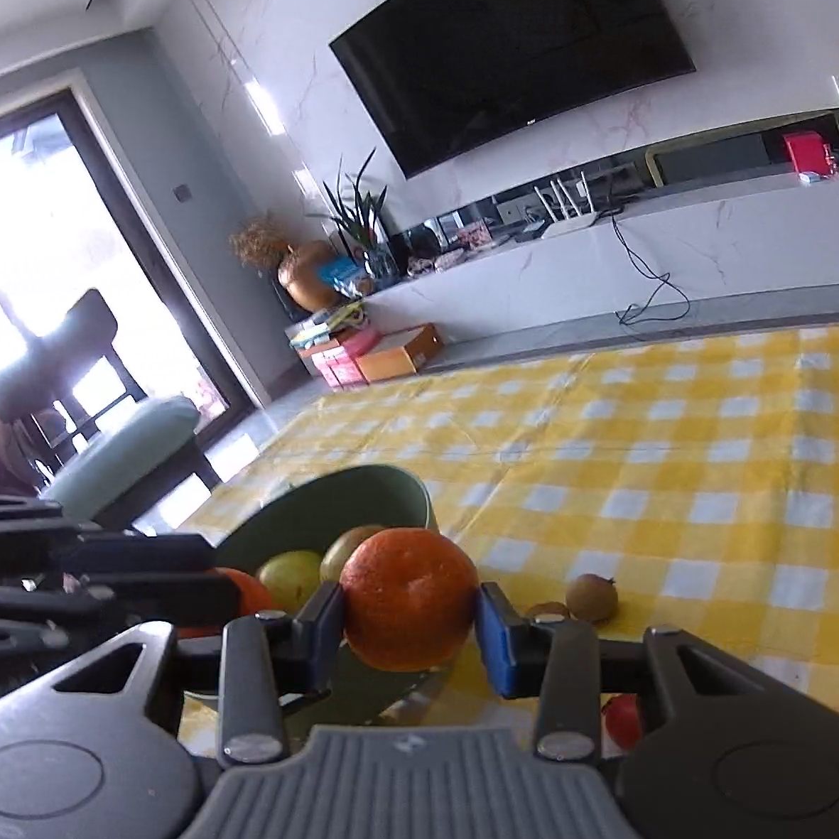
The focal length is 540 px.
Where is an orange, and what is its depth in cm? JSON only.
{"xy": [409, 584], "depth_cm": 13.6}
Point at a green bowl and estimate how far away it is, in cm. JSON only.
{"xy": [314, 513], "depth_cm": 39.8}
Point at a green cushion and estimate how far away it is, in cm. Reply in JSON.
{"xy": [113, 462], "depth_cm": 93.5}
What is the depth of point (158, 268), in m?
2.55
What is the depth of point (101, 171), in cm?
223.7
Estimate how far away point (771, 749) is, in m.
0.05
